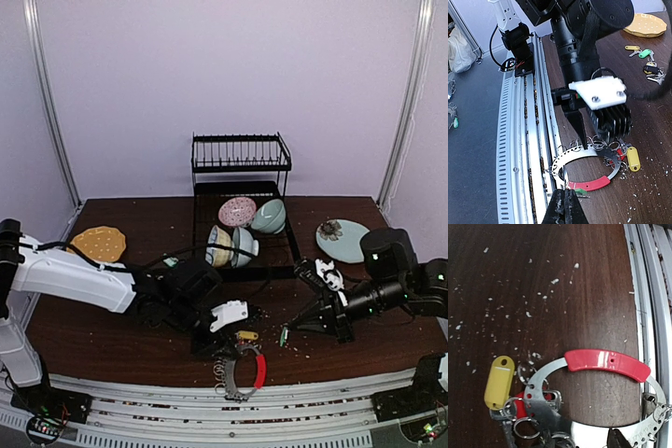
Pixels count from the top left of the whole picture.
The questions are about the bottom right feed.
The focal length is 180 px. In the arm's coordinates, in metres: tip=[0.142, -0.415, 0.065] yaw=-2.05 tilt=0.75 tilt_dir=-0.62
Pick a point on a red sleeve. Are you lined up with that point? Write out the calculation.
Red sleeve: pixel (606, 363)
Where the gripper would land, going straight down: (573, 424)
Error right in the image: about 0.027 m
Error up in the image: about 0.052 m
Image right, in the arm's axes = (cos(yaw), sin(yaw)) = (cos(-2.05), sin(-2.05)) = (-0.461, -0.887)
Image up, in the arm's axes = (-sin(yaw), cos(yaw)) = (0.887, -0.461)
Move = error right * image right + error up * image up = 0.027 * (-0.461, -0.887) + 0.052 * (0.887, -0.461) = (0.034, -0.048) m
Target = tip + move = (0.142, -0.415) + (0.034, -0.048) = (0.176, -0.463) m
Distance to move = sqrt(0.034^2 + (-0.048)^2) = 0.059 m
Lined up (within 0.02 m)? 0.059 >= 0.02, so no
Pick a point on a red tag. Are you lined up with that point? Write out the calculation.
Red tag: pixel (521, 410)
Where the gripper would land, going straight down: (573, 424)
Error right in the image: about -0.045 m
Error up in the image: about 0.010 m
Image right, in the arm's axes = (cos(yaw), sin(yaw)) = (cos(-2.05), sin(-2.05)) = (-0.461, -0.887)
Image up, in the arm's axes = (-sin(yaw), cos(yaw)) = (0.887, -0.461)
Move = error right * image right + error up * image up = -0.045 * (-0.461, -0.887) + 0.010 * (0.887, -0.461) = (0.030, 0.035) m
Target = tip + move = (0.142, -0.415) + (0.030, 0.035) = (0.172, -0.380) m
Distance to move = sqrt(0.030^2 + 0.035^2) = 0.046 m
Lined up (within 0.02 m)? 0.046 >= 0.02, so no
